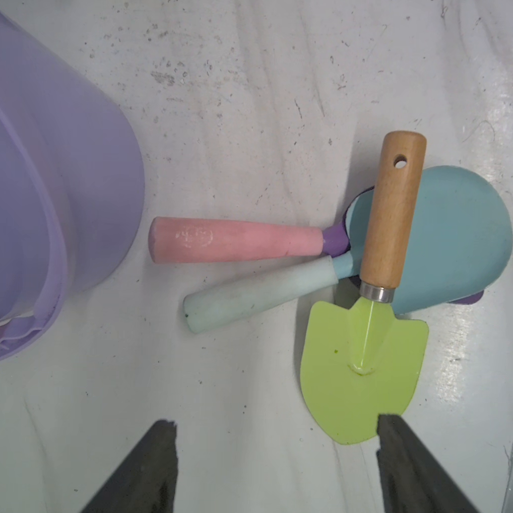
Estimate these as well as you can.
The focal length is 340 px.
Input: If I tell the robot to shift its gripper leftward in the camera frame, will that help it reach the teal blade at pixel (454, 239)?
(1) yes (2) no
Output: (2) no
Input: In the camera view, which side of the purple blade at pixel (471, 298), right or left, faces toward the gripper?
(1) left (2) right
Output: (1) left
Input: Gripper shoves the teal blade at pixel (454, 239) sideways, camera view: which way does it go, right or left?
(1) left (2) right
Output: (2) right
